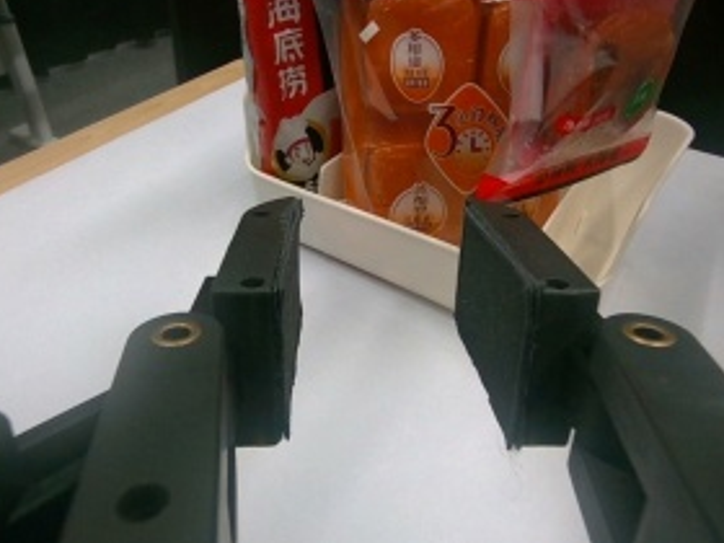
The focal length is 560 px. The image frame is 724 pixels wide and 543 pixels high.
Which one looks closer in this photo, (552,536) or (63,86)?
(552,536)

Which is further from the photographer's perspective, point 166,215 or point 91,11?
point 91,11

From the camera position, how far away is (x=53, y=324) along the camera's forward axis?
305 millimetres

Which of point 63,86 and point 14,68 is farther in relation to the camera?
point 63,86

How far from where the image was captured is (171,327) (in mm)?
78

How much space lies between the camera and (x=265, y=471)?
0.24 meters

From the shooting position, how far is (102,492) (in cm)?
5.2

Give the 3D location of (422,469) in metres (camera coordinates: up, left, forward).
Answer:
(-0.087, -0.027, 0.248)

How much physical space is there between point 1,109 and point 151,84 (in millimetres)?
531

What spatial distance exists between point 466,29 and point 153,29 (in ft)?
8.52

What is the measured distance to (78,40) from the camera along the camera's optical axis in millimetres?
2218

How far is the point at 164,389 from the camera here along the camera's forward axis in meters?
0.07

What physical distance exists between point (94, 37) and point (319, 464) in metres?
2.52

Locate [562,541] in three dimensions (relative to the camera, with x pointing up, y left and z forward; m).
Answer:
(-0.109, -0.080, 0.227)

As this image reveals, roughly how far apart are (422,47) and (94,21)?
2.42m

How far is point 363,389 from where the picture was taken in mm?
280

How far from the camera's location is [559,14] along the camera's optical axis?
19.5 centimetres

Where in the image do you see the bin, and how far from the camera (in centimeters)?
[407,257], 30.8 centimeters
